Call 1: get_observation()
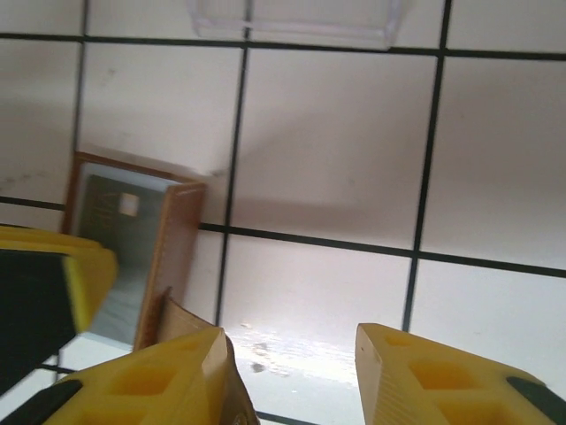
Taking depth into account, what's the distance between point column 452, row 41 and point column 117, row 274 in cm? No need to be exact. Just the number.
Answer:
21
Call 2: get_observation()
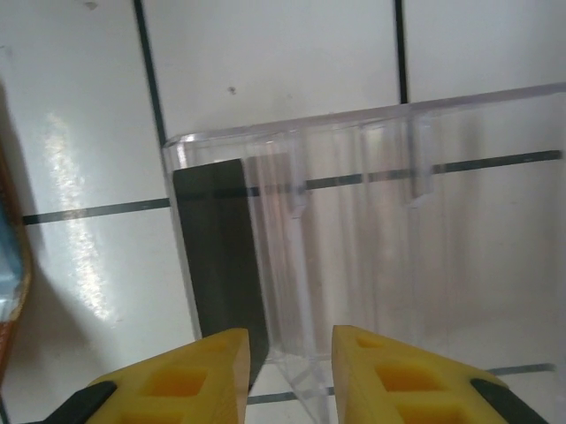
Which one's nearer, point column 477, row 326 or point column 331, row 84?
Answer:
point column 331, row 84
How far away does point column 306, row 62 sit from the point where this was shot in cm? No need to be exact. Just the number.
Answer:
14
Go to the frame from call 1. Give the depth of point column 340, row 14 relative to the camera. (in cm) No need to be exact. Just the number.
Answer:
18
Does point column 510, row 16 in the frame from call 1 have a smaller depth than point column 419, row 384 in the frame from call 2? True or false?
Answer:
False
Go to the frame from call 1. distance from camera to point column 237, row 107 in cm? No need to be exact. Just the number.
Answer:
19
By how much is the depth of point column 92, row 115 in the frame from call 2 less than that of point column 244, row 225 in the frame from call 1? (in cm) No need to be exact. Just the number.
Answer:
5
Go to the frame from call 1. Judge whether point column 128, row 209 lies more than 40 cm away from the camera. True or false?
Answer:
False
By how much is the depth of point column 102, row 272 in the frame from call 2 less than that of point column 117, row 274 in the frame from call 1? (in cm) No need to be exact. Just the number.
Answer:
4
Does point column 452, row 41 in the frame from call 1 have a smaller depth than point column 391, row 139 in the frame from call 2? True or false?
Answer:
False
